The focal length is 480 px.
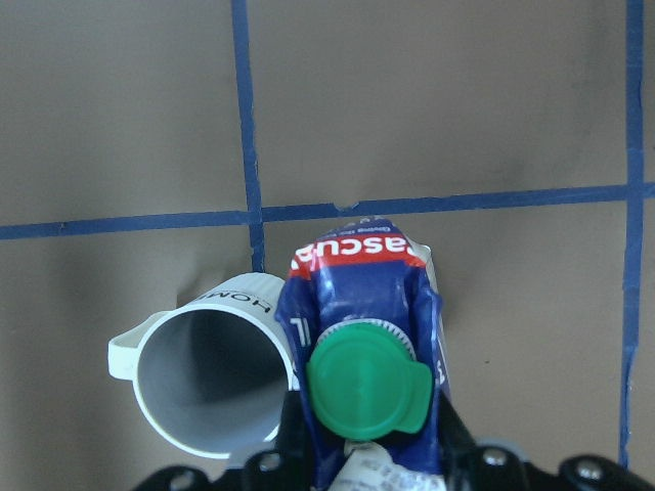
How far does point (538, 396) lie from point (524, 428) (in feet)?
0.081

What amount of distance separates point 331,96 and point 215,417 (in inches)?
8.29

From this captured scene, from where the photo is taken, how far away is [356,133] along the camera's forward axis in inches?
12.21

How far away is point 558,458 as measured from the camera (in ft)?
1.074

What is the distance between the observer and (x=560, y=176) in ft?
0.991

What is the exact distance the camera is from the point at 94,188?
33.2cm

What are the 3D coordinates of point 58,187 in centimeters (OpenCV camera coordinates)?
(-19.1, -4.1, 33.4)

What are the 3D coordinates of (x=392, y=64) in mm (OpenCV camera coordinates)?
(40, -115, 302)

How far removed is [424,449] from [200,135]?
252 mm

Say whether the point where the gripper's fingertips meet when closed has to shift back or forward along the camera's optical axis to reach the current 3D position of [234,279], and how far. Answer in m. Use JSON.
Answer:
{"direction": "forward", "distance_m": 0.155}

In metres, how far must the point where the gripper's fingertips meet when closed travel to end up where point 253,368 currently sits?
0.187

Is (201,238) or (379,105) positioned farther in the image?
(201,238)

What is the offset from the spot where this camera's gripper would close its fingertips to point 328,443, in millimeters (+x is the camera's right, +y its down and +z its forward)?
(-12, 1, -20)

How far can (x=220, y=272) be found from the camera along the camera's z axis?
1.089ft

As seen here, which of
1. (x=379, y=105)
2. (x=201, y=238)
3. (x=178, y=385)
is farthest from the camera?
(x=201, y=238)

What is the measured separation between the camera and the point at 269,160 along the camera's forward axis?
12.51 inches

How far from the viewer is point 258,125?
12.42 inches

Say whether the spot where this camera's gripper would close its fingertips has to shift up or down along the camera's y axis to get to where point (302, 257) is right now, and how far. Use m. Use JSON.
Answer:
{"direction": "up", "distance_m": 0.054}

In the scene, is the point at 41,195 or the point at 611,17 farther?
the point at 41,195

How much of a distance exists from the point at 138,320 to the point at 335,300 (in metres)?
0.242

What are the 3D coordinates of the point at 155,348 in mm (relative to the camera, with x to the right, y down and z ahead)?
(-93, 55, 254)

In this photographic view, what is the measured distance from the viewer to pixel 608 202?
0.301m

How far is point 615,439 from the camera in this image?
322mm

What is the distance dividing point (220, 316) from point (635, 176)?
0.936 feet

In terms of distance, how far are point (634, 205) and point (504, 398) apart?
0.497ft

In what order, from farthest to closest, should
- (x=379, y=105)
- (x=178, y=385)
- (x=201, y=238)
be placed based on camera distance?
1. (x=201, y=238)
2. (x=379, y=105)
3. (x=178, y=385)

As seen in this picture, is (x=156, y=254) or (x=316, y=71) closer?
(x=316, y=71)
